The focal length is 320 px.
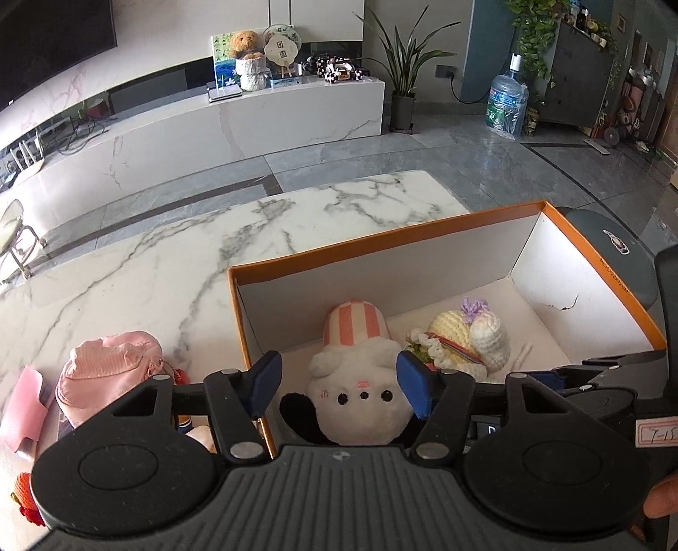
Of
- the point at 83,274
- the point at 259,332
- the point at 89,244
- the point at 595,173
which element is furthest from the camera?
the point at 595,173

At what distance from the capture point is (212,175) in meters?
1.248

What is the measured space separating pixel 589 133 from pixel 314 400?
346.9cm

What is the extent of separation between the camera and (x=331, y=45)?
1271 millimetres

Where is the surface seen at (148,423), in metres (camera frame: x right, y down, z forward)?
(-0.048, 0.035, 0.062)

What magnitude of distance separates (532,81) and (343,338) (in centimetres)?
240.0

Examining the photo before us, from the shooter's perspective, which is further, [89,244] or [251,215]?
[89,244]

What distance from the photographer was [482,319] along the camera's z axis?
19.9cm

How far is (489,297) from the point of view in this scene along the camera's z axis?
317 mm

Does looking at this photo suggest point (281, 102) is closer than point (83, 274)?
No

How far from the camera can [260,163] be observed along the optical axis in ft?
4.275

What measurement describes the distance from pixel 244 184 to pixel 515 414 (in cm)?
127.6

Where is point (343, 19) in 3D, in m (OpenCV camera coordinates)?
(0.011, -1.314, 1.171)

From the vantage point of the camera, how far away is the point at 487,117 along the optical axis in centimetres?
173.8

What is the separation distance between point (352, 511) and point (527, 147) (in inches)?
84.91

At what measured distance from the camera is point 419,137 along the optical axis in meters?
1.519

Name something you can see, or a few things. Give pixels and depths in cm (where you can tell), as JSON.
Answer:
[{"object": "potted plant", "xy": [403, 76], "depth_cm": 134.8}, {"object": "pink flat case", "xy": [25, 407]}, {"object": "teddy bear", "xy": [245, 44], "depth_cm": 102.9}, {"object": "white marble worktop", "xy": [169, 263], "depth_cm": 34.6}, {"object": "orange-rimmed cardboard box", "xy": [381, 237], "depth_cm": 20.9}, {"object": "pink cap", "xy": [110, 373], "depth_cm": 17.8}]

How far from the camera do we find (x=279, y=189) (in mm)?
1165
